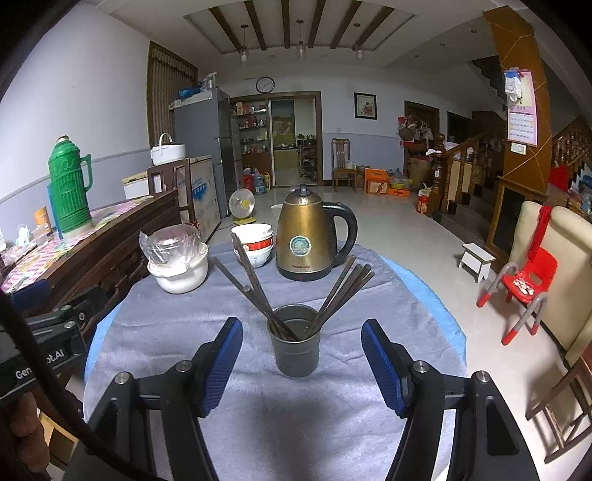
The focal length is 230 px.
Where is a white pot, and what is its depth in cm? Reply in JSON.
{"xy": [169, 152], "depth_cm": 149.2}
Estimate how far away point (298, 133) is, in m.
4.31
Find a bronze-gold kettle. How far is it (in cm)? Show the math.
Pixel: (307, 254)
Endpoints: (291, 279), (329, 202)
Span in the image = √((329 - 291)² + (279 - 202)²) = 86 px
Physical span ≈ 21.8 cm
Distance from the camera = focal length · physical span / span in the image = 230 · 21.8 / 86 = 58.3 cm
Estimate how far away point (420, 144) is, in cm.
403.5
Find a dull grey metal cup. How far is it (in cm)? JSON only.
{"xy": [296, 359], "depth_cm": 31.5}
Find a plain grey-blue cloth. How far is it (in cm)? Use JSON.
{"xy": [325, 424], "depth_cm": 26.4}
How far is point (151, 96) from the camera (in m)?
1.66
